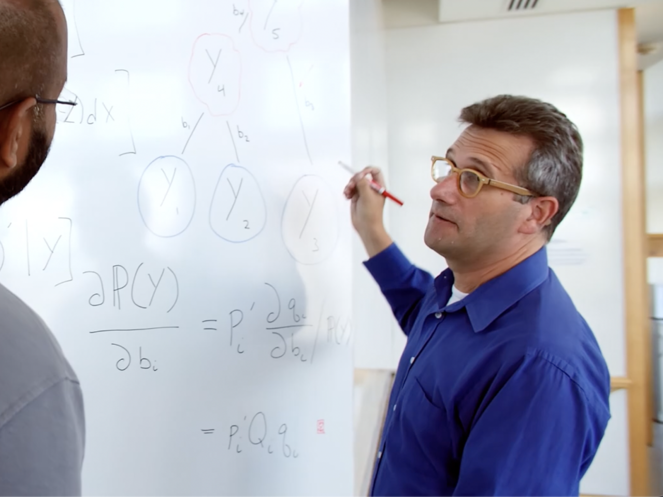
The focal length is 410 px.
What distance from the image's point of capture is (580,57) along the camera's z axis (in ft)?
6.33

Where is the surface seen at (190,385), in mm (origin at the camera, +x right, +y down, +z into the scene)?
(-253, 247, 747)

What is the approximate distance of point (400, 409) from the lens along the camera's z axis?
813mm

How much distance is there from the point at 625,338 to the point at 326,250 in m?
1.84

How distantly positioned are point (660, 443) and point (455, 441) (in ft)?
8.37

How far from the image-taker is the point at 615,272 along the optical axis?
6.47 feet

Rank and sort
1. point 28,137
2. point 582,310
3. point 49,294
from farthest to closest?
point 582,310, point 49,294, point 28,137

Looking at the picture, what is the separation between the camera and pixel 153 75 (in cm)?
74

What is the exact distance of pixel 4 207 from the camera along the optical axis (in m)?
0.71

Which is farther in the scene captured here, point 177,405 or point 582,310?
point 582,310

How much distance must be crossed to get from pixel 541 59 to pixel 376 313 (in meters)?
1.45

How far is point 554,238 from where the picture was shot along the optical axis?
2014 mm

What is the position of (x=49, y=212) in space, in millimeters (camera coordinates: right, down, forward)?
(-487, -63, 715)

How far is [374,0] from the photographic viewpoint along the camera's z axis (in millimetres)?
1618

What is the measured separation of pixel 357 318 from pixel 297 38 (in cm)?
71

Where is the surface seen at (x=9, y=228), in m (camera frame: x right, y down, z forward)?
(-0.55, -0.03, 0.71)

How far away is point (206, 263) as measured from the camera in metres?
0.75

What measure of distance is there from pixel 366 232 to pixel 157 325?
0.52 metres

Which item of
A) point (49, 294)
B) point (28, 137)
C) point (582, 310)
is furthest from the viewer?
point (582, 310)

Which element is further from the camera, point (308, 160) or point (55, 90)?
point (308, 160)

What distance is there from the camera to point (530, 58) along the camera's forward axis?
6.48 ft

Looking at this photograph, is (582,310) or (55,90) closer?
(55,90)

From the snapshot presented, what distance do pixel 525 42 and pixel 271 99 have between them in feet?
5.68
